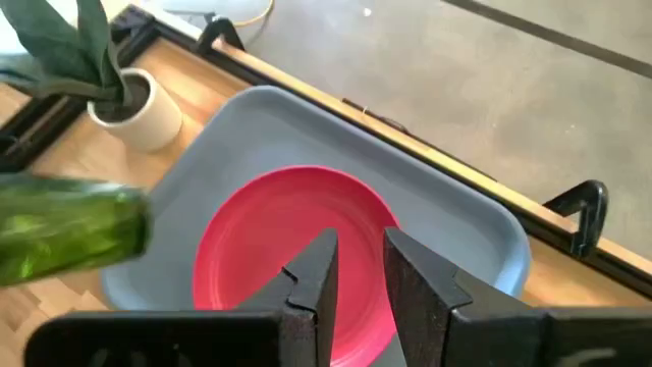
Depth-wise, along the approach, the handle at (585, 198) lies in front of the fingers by 26.5 cm.
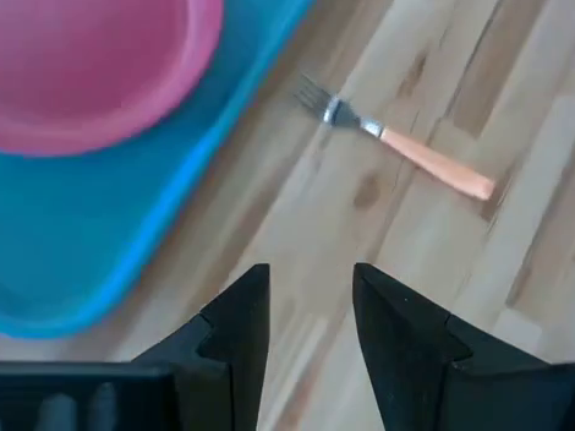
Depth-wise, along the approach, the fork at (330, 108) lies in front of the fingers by 25.9 cm.
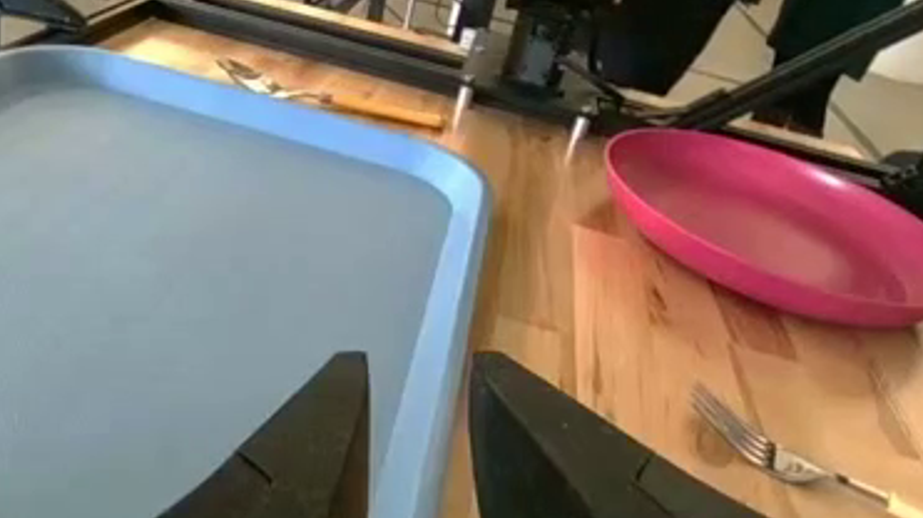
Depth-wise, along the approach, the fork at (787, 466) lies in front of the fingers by 22.2 cm.
